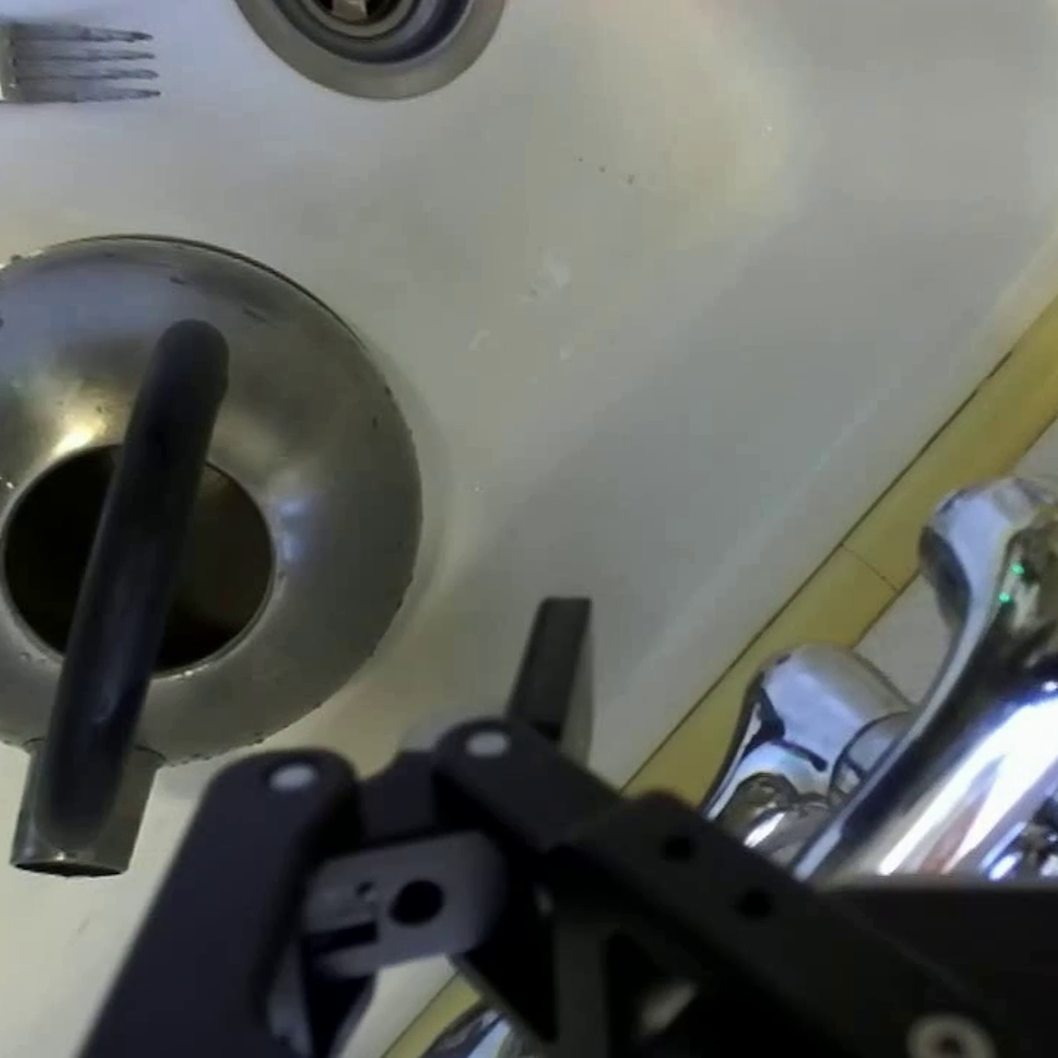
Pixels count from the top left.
Query: Panning which way, right or left, would be a mistake if you want the kettle centred in the shot?
Result: right
Query: Mirror this picture across its vertical midline: is the chrome spout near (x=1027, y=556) now left or right of centre?
Result: left
Query: Which direction, as seen by the camera, would carry the chrome spout toward the black handle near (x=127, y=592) rather than away from it: right or left?
Result: left
